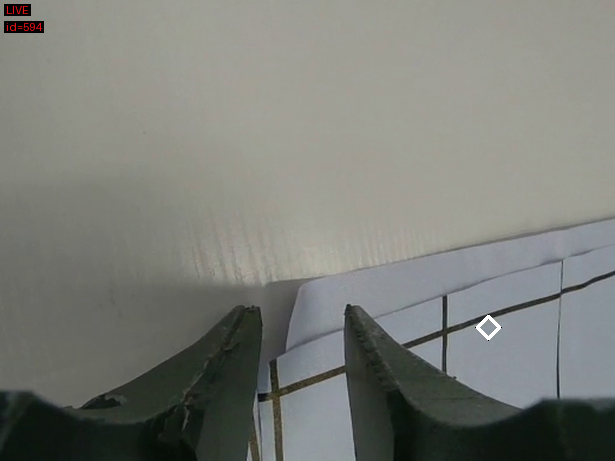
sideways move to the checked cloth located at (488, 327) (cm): right by 9
